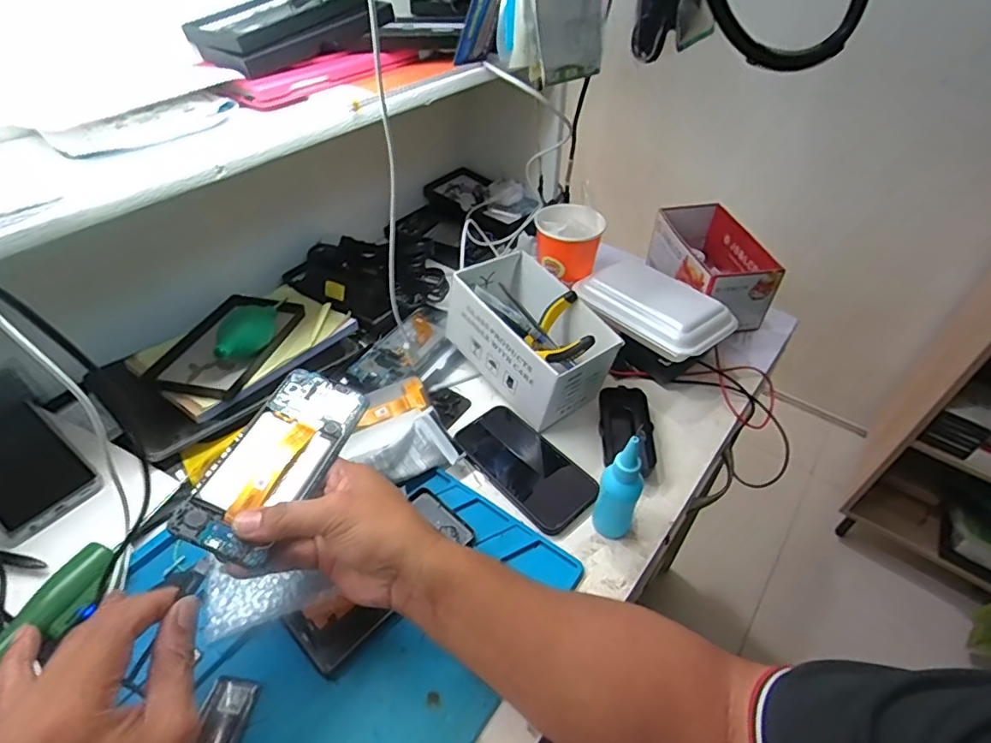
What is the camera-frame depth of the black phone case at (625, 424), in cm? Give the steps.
Edges: (635, 388), (644, 477)
Real size across the line of sight ≈ 9.5 cm
Size in pixels = √((644 - 635)² + (477 - 388)²) = 89 px
Focal length ≈ 530 px
Depth = focal length × real size / size in pixels = 530 × 9.5 / 89 = 56.6 cm
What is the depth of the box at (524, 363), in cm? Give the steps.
Edges: (457, 271), (593, 398)
Real size across the line of sight ≈ 21.1 cm
Size in pixels = √((593 - 457)² + (398 - 271)²) = 186 px
Depth = focal length × real size / size in pixels = 530 × 21.1 / 186 = 60.1 cm
